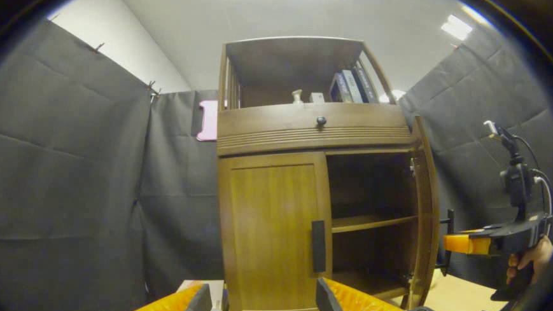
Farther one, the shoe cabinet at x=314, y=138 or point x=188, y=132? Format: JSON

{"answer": "point x=188, y=132"}

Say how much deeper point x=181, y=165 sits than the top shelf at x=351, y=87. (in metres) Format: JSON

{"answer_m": 0.339}

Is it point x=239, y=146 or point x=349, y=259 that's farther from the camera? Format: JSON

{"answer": "point x=349, y=259"}

